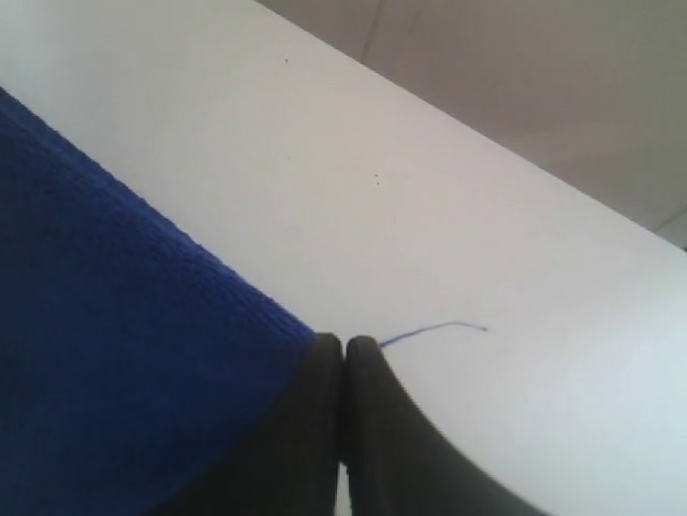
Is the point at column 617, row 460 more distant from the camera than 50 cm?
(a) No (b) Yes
(a)
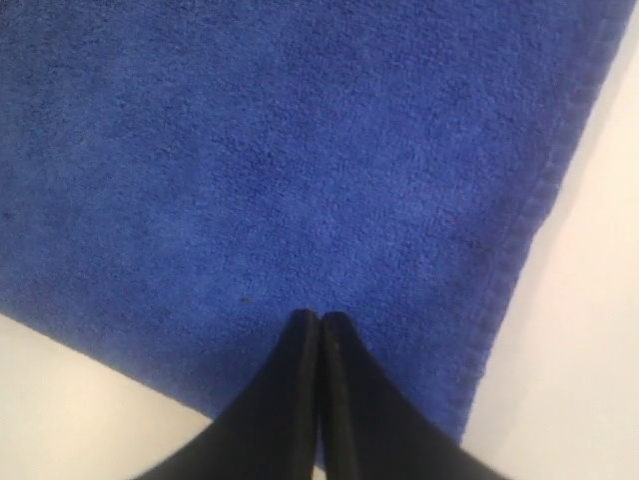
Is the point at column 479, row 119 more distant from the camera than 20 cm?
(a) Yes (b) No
(b)
